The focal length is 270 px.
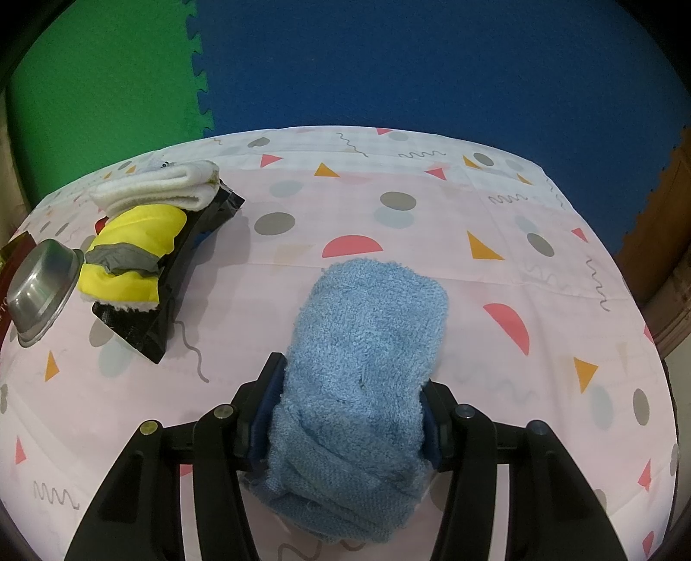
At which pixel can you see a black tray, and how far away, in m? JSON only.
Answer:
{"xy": [164, 293], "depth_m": 0.118}

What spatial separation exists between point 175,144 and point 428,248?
1.533 ft

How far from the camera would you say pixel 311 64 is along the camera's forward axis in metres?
0.272

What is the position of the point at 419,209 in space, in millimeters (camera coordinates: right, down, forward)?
(62, -68, 206)

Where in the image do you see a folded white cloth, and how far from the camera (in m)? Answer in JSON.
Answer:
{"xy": [160, 186], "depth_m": 0.108}

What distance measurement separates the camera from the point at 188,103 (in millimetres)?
304

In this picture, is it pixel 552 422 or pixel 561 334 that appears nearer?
pixel 552 422

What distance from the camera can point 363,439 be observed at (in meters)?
0.076

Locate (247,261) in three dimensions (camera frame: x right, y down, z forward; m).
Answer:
(-0.062, -0.020, 0.165)

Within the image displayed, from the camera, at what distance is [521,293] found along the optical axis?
0.502ft

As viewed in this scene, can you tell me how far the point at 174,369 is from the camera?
11.6 centimetres

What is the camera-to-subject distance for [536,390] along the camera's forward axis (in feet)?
0.360

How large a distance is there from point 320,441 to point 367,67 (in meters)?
0.415

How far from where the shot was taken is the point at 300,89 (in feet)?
0.989

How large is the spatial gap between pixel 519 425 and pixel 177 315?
198 mm

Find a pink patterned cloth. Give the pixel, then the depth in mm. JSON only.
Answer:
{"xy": [432, 225], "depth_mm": 194}

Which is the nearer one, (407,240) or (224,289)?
(224,289)

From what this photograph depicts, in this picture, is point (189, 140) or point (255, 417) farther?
point (189, 140)

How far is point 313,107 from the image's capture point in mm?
324

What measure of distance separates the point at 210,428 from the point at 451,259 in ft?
0.547

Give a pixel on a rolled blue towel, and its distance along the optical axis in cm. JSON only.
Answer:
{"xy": [367, 345], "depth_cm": 9.7}
